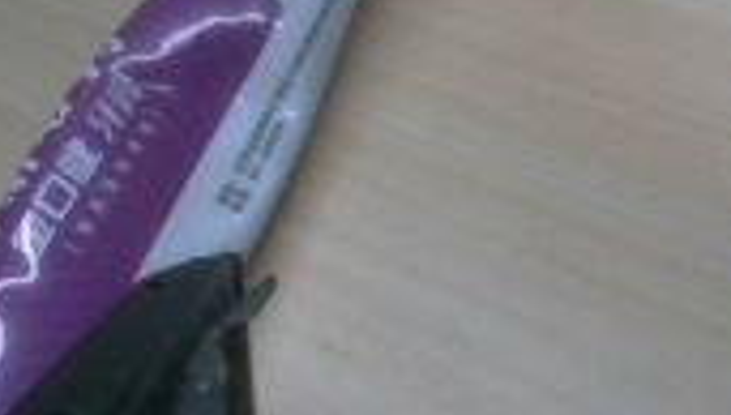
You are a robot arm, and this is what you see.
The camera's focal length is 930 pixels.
Please tell me the depth of the spot at 545,151 as seen from the camera. -> about 17.0 cm
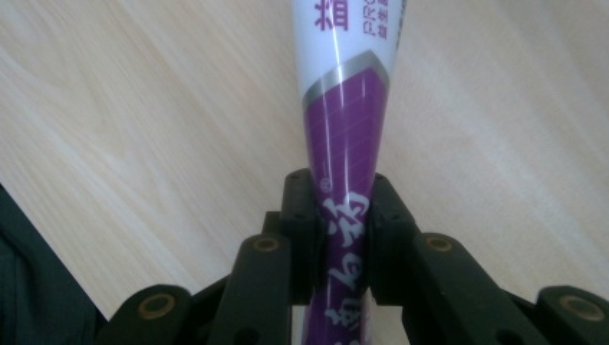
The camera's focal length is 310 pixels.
Please tell me the depth of the spot at 231,99 as seen from the camera. -> about 14.9 cm
